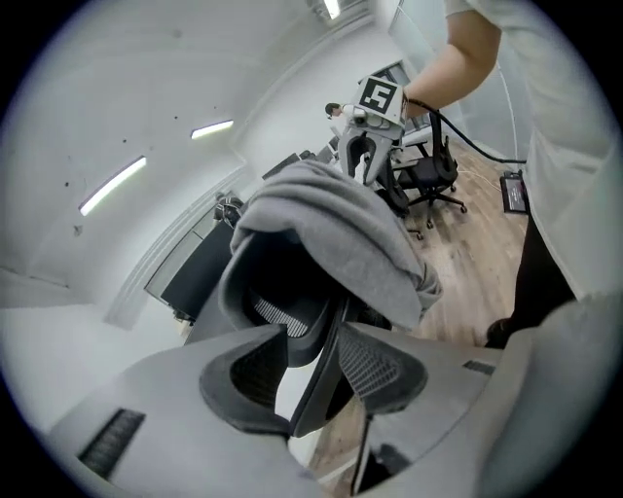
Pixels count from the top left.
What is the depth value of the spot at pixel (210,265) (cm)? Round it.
From the lens, the spot at pixel (210,265) is about 84 cm away.
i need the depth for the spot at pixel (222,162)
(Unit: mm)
The spot at pixel (222,162) lies at roughly 3752 mm from the camera.
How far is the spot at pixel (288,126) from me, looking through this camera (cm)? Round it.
In camera coordinates, the spot at pixel (288,126) has a depth of 339 cm.
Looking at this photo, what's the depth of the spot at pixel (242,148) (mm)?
The z-distance from the camera to the spot at pixel (242,148) is 4000 mm.
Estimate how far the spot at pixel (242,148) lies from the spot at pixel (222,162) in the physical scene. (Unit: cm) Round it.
The real-world distance between the spot at pixel (222,162) and the spot at pixel (242,148) is approximately 85 cm.
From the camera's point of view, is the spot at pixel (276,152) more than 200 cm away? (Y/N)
Y.
